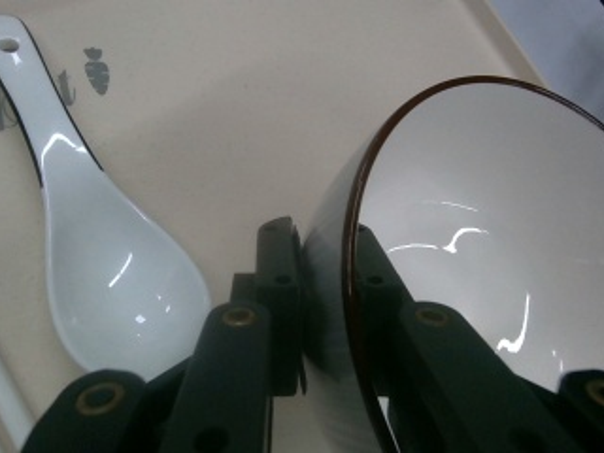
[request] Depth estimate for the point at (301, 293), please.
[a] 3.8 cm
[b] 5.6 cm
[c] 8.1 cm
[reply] c
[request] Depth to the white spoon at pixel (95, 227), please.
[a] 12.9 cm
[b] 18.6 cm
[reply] a
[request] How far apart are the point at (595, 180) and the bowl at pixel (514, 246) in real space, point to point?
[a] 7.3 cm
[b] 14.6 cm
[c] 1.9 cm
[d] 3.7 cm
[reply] d
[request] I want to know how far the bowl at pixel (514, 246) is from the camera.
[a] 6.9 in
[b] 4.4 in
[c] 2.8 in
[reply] a
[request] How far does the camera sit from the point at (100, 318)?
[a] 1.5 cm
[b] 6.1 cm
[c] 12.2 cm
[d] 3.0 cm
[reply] c
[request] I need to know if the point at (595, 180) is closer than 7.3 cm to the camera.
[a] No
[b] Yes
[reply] a
